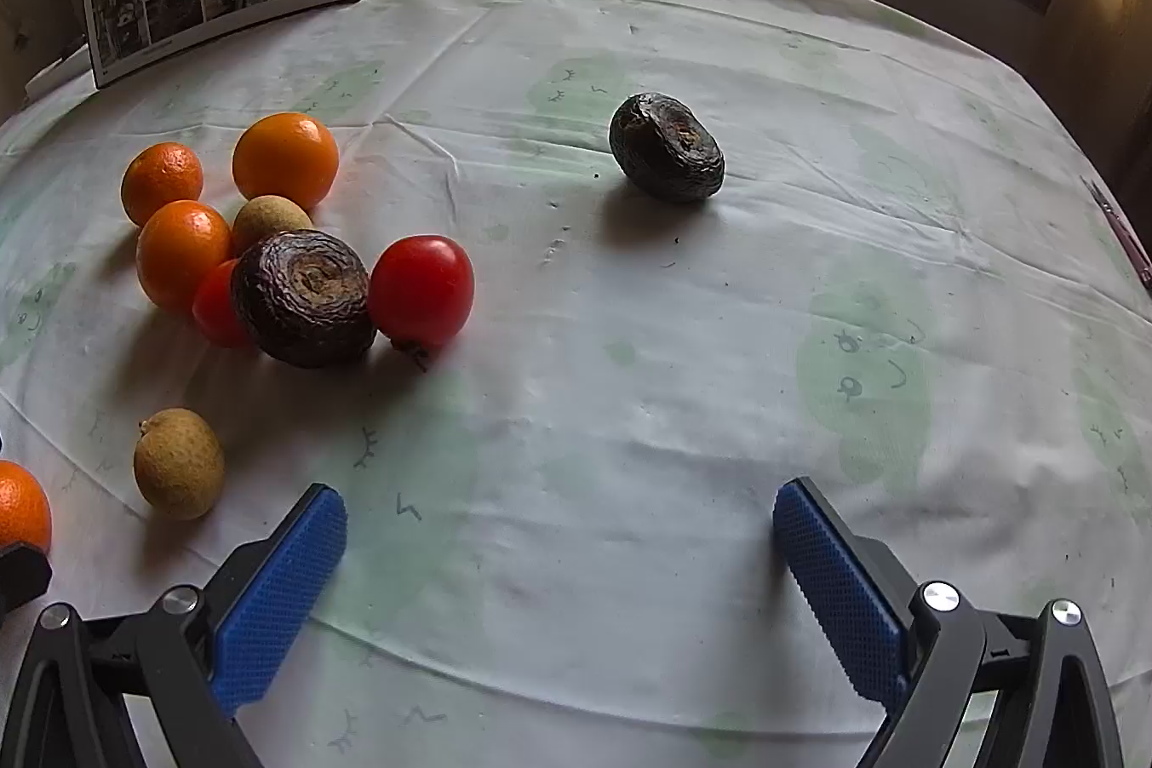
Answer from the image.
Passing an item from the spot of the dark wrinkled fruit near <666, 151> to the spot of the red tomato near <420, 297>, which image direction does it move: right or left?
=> Left.
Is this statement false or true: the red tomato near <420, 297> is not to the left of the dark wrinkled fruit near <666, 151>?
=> False.
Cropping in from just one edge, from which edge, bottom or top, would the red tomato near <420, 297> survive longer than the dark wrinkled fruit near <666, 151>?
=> Top.
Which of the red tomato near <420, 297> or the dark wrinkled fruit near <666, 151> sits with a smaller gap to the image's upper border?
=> The dark wrinkled fruit.
